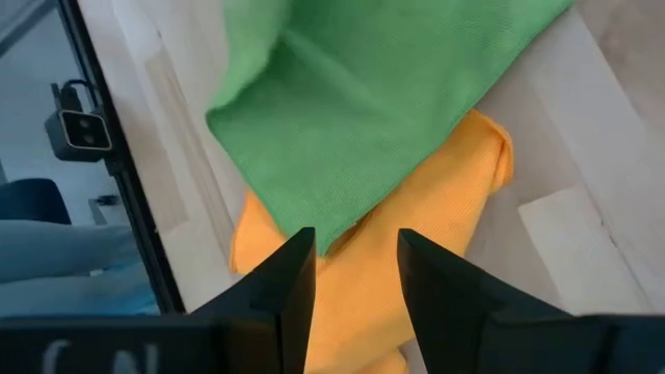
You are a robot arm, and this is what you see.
Tell me the distance between the camera and the spot at (512, 23).
(A) 22.4 cm
(B) 44.7 cm
(A) 22.4 cm
what's the real distance the spot at (512, 23) to the spot at (591, 212)
(A) 7.1 cm
(B) 27.8 cm
(C) 55.0 cm
(D) 14.0 cm
(D) 14.0 cm
How distant is the spot at (408, 209) from the spot at (351, 156)?
(A) 4.0 cm
(B) 9.1 cm
(C) 6.0 cm
(C) 6.0 cm
Depth to the spot at (137, 65), please.
(A) 20.0 cm
(B) 10.8 cm
(C) 37.2 cm
(C) 37.2 cm
If you measured from the camera, how much farther would the spot at (94, 99) be than the spot at (351, 156)?
(A) 8.0 cm
(B) 12.1 cm
(B) 12.1 cm
Give me the depth of the spot at (591, 212).
(A) 23.2 cm
(B) 5.5 cm
(C) 11.3 cm
(A) 23.2 cm
